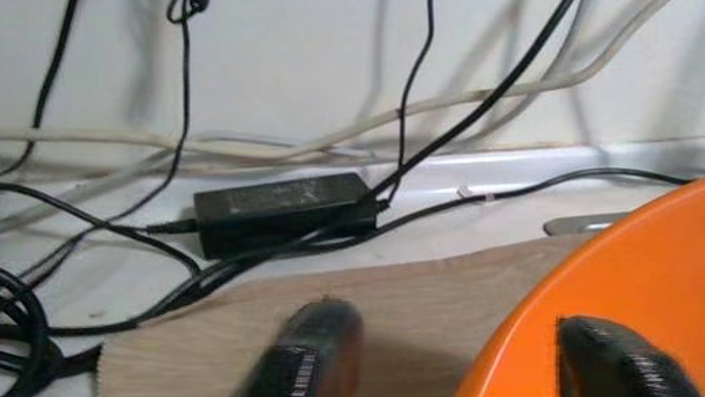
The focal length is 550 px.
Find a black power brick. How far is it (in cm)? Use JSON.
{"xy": [258, 216], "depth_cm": 40.5}
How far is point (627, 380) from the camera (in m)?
0.074
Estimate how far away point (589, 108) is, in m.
0.503
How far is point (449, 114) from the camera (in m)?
0.466
